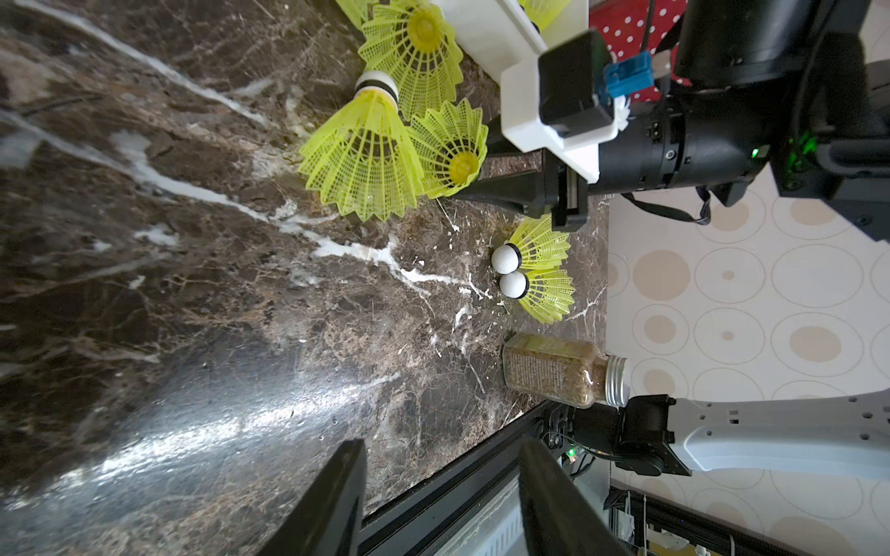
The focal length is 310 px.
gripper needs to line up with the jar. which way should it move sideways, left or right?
Right.
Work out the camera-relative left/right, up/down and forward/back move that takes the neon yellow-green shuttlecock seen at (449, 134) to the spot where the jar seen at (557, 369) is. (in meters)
Right: 0.107 m / down: 0.171 m / forward: 0.094 m.
